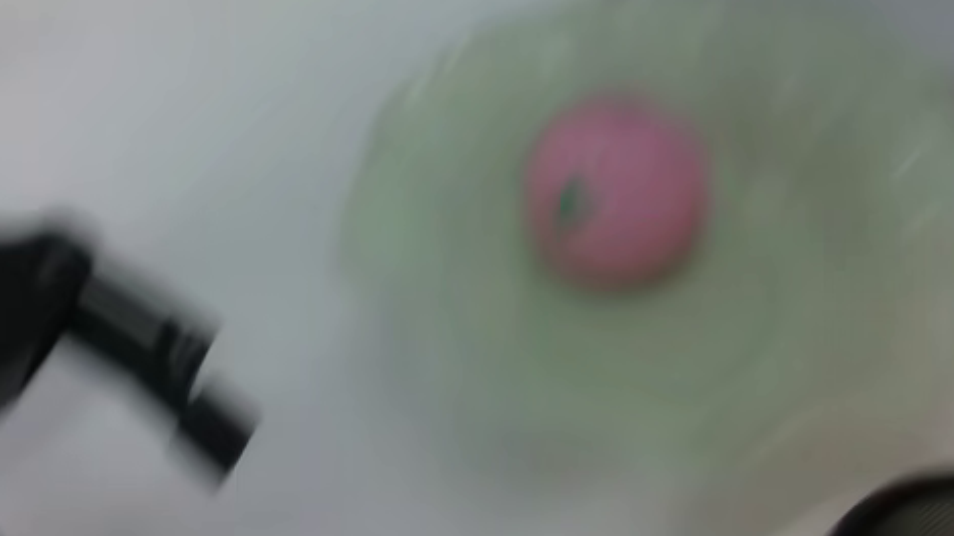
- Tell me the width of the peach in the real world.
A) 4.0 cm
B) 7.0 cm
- B
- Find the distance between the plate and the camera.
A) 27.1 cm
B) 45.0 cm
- B
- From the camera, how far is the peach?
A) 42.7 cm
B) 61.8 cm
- A
